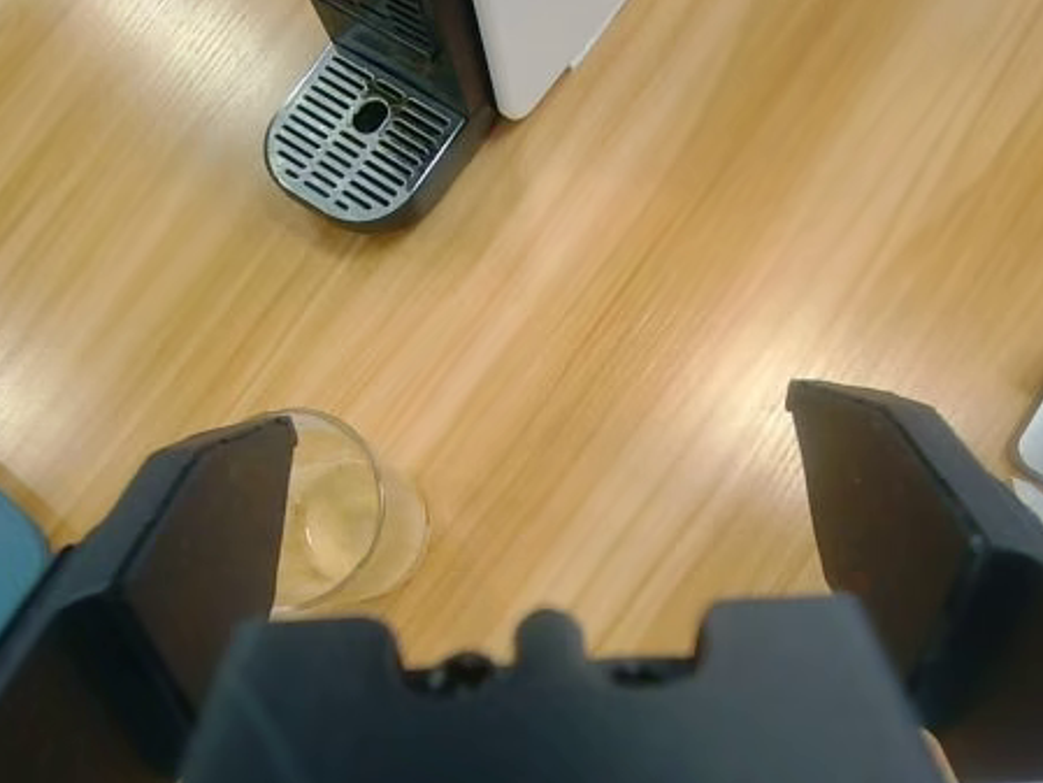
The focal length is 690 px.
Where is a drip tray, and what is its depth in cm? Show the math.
Location: (354, 145)
Edge pixels: (317, 207), (394, 80)
Size in pixels = √((394 - 317)² + (207 - 80)²) = 149 px
Physical size ≈ 7.2 cm
Distance = focal length · physical size / size in pixels = 690 · 7.2 / 149 = 33.3 cm
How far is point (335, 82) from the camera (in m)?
0.332
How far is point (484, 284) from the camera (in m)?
0.338
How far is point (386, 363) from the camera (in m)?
0.335
